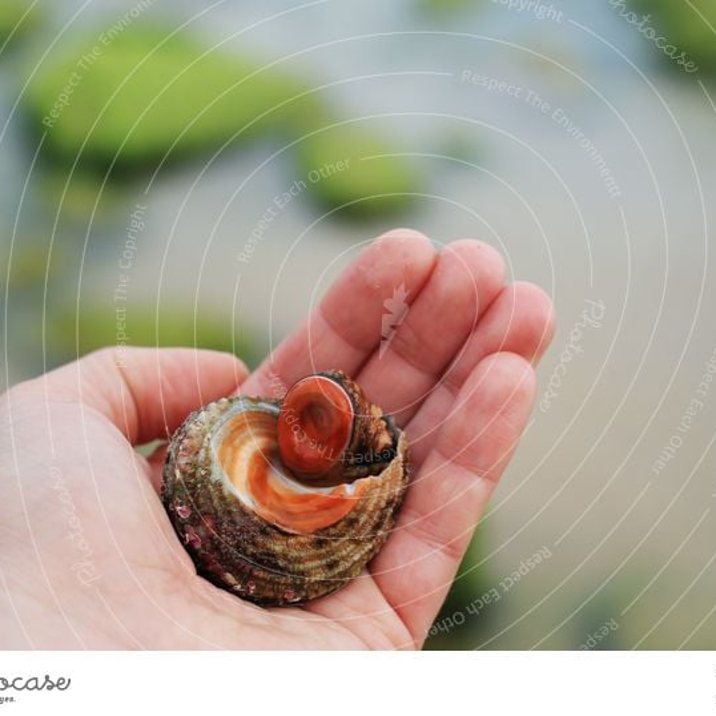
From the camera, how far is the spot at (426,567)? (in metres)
0.318 metres

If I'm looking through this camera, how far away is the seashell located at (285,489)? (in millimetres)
317 millimetres

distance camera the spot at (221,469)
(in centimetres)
31.2 centimetres

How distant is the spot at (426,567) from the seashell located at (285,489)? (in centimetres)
3.5 centimetres

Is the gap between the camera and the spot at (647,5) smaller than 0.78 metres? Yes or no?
yes

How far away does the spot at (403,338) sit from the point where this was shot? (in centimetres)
32.5 centimetres

